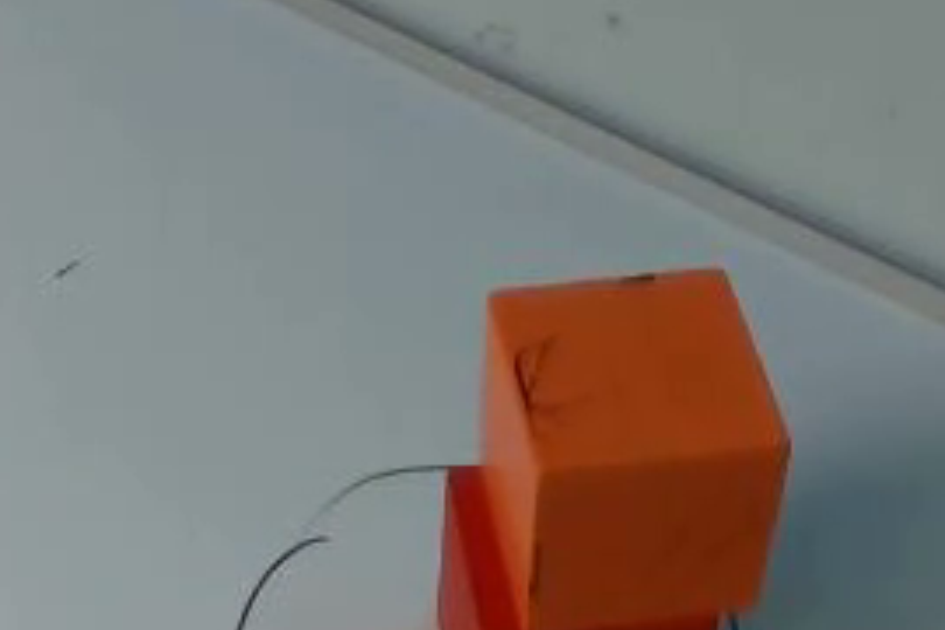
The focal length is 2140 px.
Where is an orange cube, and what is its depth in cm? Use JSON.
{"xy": [631, 421], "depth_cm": 41.6}
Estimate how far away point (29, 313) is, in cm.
58.5
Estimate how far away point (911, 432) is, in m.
0.555
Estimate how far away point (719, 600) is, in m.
0.446
